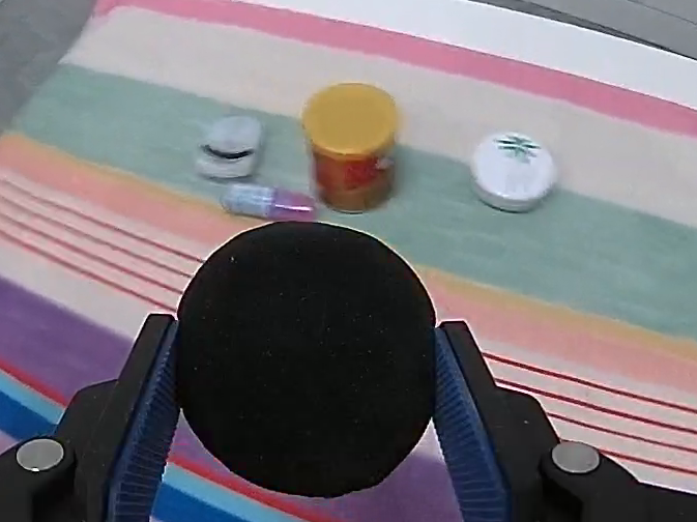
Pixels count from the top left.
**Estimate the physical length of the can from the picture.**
approx. 3.1 in

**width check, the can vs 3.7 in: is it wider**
no

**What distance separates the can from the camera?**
approx. 14.7 in

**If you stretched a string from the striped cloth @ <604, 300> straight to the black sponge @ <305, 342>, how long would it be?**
approx. 11.8 in

